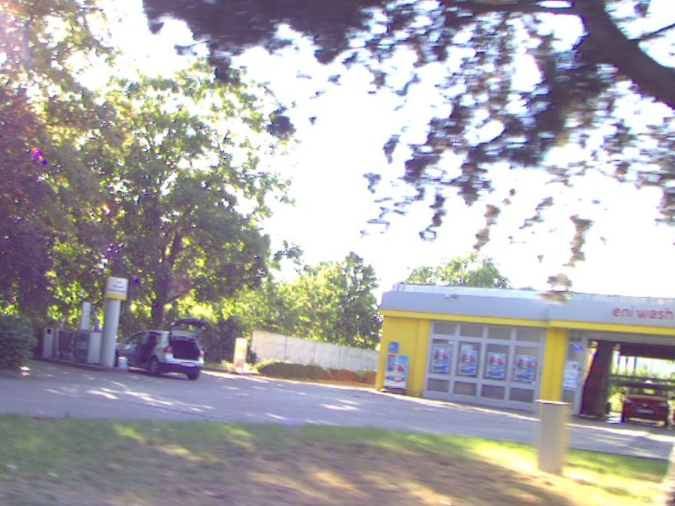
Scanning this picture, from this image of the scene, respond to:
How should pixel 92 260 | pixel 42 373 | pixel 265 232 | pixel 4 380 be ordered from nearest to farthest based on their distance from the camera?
pixel 4 380
pixel 42 373
pixel 92 260
pixel 265 232

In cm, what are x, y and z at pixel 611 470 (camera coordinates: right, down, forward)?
(374, 293, 1195)

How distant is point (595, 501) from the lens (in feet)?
30.3

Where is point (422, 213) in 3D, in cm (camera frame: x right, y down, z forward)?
(96, -42, 1014)

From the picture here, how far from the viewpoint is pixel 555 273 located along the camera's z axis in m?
12.0

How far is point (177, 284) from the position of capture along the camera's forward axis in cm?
3674

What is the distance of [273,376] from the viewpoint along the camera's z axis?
36676 mm

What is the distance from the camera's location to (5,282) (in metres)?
20.6

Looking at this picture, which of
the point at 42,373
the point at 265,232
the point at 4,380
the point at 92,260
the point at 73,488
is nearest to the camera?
the point at 73,488

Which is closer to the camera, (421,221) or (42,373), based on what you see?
(421,221)

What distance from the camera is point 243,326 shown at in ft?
160

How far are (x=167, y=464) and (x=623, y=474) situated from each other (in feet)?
19.9

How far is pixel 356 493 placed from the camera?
8.51 m

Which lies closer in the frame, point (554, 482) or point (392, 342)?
point (554, 482)

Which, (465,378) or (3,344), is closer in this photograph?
(3,344)

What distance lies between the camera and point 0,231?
804 inches

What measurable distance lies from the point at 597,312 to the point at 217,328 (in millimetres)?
21398

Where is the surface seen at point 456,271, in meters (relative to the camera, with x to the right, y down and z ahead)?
(10.13, 1.74, 75.90)

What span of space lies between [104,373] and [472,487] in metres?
17.7

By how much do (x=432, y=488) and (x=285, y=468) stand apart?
1.64 m

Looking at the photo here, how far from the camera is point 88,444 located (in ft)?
31.4

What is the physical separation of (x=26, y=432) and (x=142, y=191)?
22.7 metres

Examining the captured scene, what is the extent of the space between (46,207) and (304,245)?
1550 cm
